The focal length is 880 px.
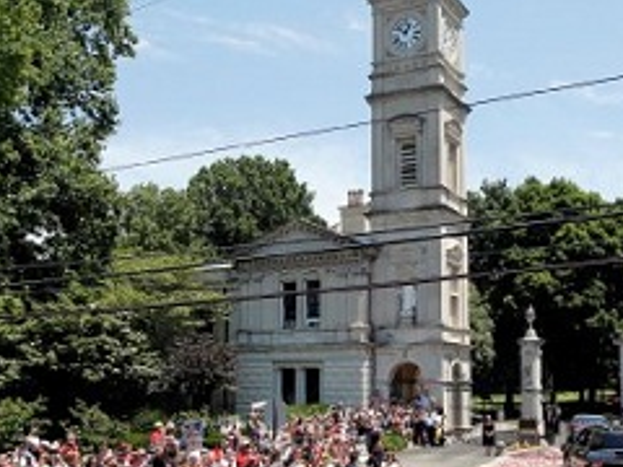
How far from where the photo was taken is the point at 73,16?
42.1 metres

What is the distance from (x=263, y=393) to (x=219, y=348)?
655 centimetres

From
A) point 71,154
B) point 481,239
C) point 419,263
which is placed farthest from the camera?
point 481,239

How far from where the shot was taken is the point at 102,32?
143 ft

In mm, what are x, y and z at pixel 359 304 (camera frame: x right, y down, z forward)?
(2955, 4315, 51989)

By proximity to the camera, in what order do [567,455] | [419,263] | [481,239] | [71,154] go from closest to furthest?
[567,455]
[71,154]
[419,263]
[481,239]

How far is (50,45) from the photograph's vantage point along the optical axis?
127 ft

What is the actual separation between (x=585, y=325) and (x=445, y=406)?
16.7 metres

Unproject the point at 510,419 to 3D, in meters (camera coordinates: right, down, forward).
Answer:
(14.41, 13.41, 61.64)

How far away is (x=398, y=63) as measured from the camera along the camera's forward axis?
52556 mm

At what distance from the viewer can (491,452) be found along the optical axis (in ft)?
118

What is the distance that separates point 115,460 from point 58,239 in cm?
2328

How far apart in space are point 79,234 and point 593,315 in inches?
1396

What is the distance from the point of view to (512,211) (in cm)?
6670

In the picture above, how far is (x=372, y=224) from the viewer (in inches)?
2077

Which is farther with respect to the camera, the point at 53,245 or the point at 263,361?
the point at 263,361

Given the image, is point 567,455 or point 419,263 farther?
point 419,263

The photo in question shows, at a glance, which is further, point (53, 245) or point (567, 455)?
point (53, 245)

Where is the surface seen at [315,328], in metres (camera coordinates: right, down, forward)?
(0.37, 5.91, 54.01)

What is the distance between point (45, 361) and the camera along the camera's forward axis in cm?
3709

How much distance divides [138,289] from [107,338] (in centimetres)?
716

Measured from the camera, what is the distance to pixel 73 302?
131ft

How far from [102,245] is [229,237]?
38121 millimetres
